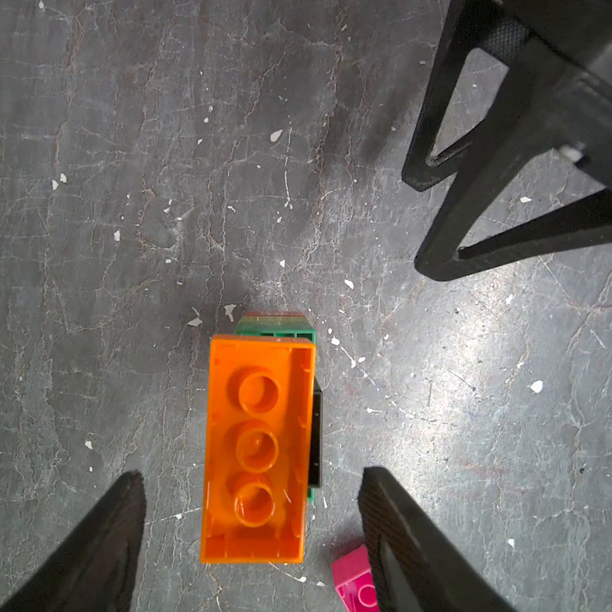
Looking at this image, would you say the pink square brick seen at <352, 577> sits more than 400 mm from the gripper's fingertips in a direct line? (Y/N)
N

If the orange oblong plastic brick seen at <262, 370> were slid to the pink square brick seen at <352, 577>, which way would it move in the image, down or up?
down

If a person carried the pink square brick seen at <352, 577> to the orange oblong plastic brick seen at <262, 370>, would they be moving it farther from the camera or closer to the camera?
closer

